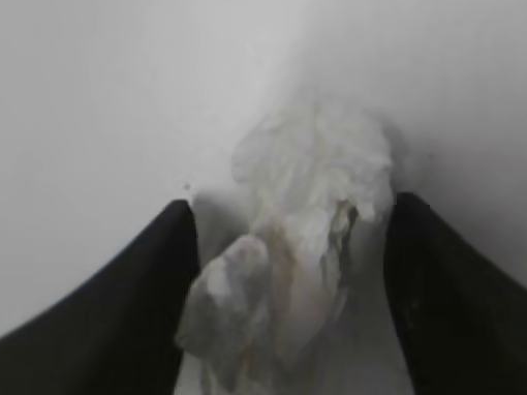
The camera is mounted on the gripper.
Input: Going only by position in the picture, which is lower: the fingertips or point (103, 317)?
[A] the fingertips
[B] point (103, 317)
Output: B
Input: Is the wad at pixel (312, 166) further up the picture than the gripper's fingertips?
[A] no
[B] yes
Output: B
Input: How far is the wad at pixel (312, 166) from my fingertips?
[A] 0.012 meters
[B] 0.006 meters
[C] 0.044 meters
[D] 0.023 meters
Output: D
